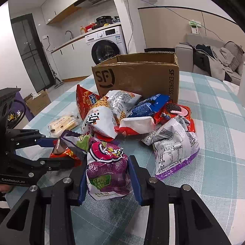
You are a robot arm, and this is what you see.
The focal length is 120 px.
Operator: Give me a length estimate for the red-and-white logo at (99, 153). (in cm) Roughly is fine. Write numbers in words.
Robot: three centimetres
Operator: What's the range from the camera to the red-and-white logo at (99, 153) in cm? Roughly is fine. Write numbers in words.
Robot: eleven centimetres
